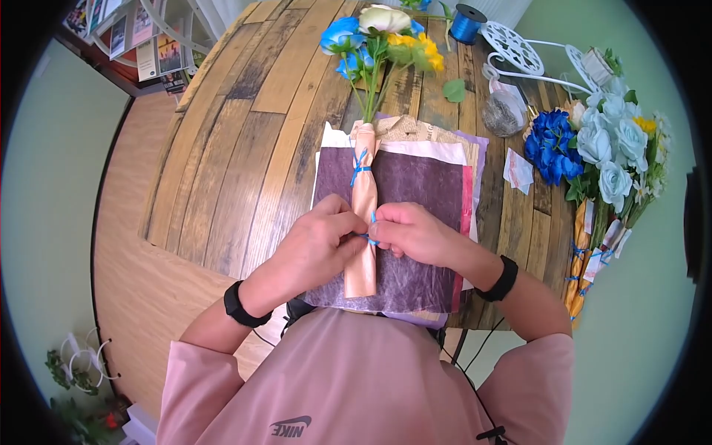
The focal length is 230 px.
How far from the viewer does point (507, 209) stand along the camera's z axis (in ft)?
1.264

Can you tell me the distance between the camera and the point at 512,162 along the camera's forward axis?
15.40 inches

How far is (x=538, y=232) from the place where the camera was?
0.380 m

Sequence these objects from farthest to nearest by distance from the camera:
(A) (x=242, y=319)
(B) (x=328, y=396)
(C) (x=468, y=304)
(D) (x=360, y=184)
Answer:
(C) (x=468, y=304) > (D) (x=360, y=184) > (A) (x=242, y=319) > (B) (x=328, y=396)

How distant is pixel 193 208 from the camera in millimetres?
378

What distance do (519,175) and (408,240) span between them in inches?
13.83

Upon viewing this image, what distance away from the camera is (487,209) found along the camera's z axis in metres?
0.384

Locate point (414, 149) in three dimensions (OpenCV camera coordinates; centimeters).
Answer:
(11.2, -13.5, 37.9)

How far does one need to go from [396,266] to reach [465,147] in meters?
0.263

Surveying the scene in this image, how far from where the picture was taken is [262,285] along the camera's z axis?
23.8 cm

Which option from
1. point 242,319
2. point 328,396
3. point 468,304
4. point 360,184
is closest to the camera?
point 328,396

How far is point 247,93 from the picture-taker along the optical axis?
0.397 m

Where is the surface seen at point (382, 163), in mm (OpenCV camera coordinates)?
(54, -105, 375)

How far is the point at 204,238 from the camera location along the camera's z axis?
373 mm

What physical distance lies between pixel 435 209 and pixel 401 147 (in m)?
0.123

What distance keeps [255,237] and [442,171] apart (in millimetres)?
349

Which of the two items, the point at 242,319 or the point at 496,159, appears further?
the point at 496,159

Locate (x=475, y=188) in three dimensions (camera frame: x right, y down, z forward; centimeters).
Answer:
(23.4, -7.1, 38.3)

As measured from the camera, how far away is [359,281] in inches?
12.30

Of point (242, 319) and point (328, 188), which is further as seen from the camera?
point (328, 188)

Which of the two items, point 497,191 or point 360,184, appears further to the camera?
point 497,191

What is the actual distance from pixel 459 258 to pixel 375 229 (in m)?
0.112

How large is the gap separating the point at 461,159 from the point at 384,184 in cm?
15.8
